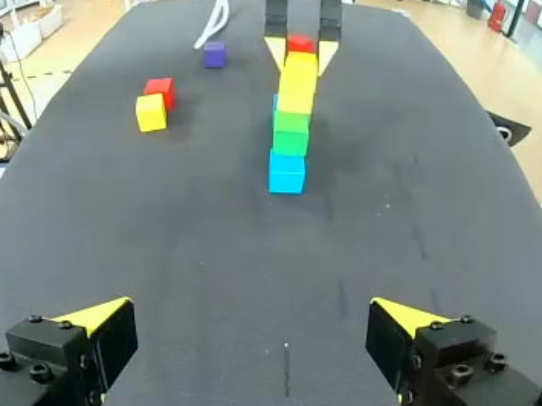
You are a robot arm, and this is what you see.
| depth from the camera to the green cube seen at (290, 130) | 26.9 centimetres |
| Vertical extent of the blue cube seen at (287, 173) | 3.3 centimetres |
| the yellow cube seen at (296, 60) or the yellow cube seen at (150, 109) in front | the yellow cube seen at (296, 60) |
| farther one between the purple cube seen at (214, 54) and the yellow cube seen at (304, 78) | the purple cube |
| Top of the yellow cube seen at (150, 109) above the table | 3.1 centimetres |
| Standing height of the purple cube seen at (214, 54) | 3.0 centimetres |
